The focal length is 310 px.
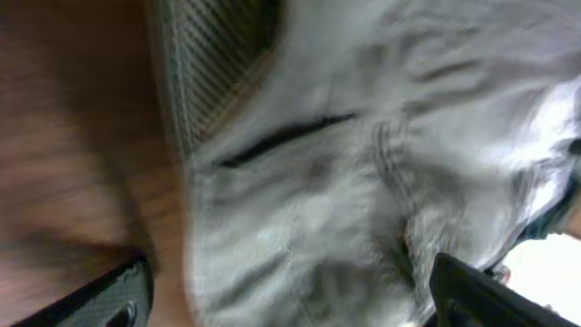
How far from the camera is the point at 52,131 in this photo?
71 millimetres

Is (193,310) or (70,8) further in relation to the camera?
(193,310)

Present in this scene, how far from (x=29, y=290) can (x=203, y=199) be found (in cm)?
5.1

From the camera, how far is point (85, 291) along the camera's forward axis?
70mm

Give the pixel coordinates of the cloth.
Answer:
(348, 181)

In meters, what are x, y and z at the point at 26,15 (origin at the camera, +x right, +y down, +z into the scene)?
(-0.052, -0.029, 0.061)

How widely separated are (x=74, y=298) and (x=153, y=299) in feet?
0.12

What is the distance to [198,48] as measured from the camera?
0.268 feet

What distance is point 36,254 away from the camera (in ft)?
0.26

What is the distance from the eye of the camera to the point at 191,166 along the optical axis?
0.09 m

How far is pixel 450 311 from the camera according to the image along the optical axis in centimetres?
8.4

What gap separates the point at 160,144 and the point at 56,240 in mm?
37

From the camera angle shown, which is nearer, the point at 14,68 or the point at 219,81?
the point at 14,68

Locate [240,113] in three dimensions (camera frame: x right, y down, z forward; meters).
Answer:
(-0.015, -0.015, 0.095)

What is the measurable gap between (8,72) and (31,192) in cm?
2.8

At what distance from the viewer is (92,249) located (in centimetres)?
8.8

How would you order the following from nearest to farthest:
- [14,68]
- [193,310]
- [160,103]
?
[14,68] < [160,103] < [193,310]

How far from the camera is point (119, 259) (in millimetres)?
94
